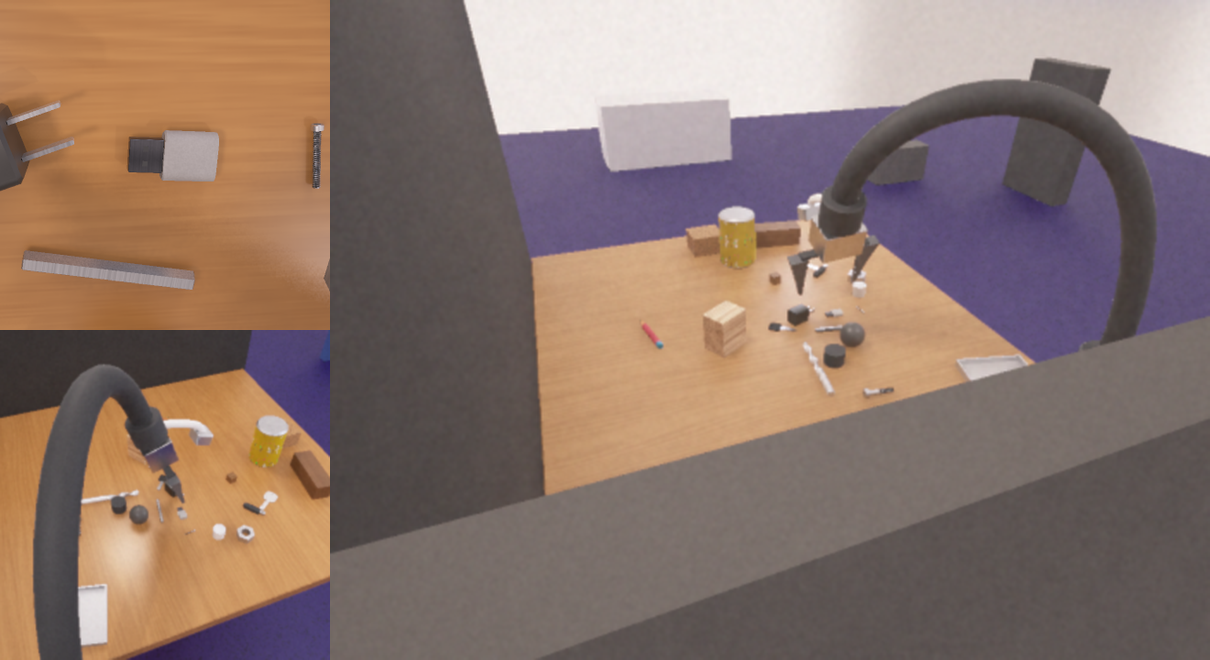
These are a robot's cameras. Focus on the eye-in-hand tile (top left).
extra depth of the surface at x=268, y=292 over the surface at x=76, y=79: 1.4 inches
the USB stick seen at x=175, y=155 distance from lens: 6.8 inches
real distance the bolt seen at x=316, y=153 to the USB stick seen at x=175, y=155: 2.1 inches
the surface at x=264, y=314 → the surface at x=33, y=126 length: 4.7 inches
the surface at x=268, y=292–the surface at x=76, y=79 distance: 4.5 inches
